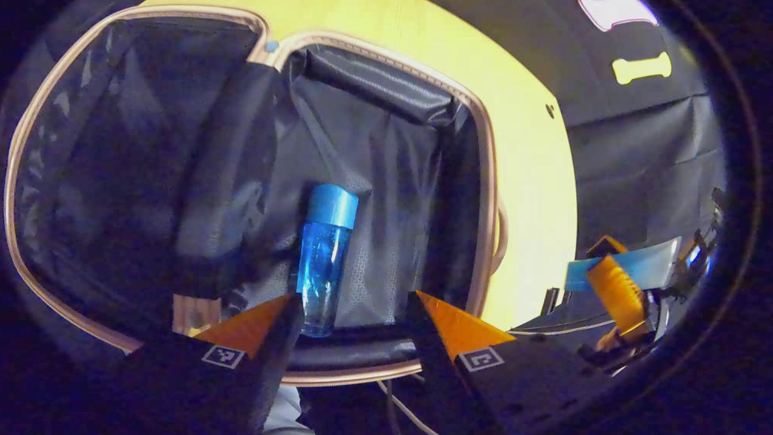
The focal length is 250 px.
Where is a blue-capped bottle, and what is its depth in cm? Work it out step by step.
Position in the image: (333, 204)
Opposite edges: (300, 256), (343, 264)
Span in pixels = sqrt((343 - 300)^2 + (264 - 256)^2) = 44 px
Real span: about 3.4 cm
Depth = focal length * real span / span in pixels = 250 * 3.4 / 44 = 19.3 cm
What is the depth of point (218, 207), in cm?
12.7
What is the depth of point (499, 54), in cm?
47.0
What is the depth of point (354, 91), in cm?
22.9
